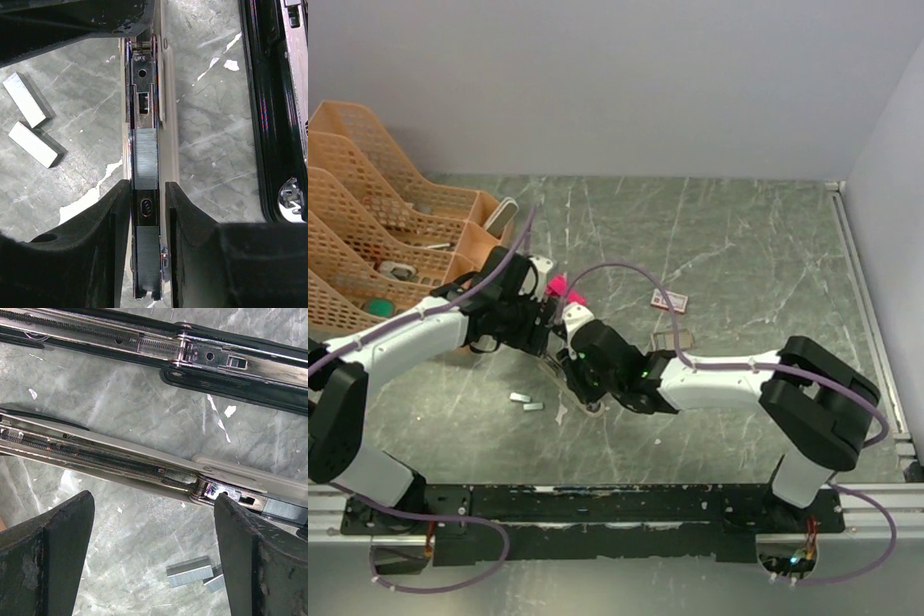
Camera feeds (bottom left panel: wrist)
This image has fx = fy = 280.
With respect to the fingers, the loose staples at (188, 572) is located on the right.
